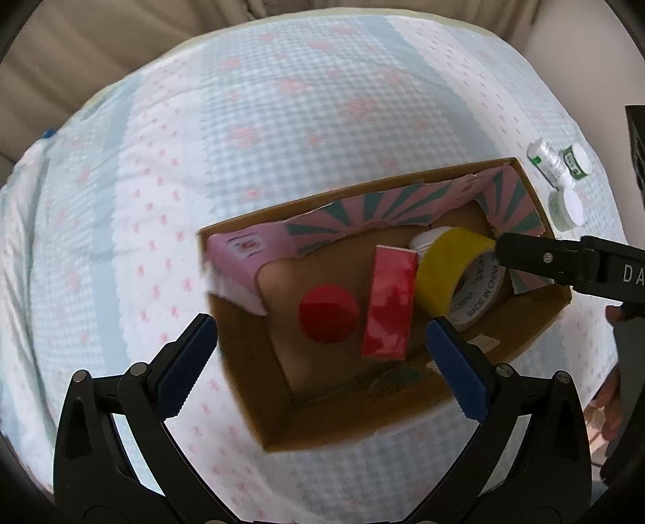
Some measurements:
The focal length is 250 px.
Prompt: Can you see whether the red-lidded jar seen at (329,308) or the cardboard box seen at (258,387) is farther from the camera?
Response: The red-lidded jar is farther.

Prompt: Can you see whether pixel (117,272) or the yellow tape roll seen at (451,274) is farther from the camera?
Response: Pixel (117,272) is farther.

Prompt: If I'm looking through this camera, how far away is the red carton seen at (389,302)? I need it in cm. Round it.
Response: Roughly 21 centimeters.

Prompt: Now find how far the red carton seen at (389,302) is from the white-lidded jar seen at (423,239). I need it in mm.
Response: 68 millimeters or so.

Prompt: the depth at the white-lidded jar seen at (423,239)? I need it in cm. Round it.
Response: About 22 centimeters.

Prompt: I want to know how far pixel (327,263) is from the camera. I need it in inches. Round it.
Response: Pixel (327,263) sits about 10 inches away.

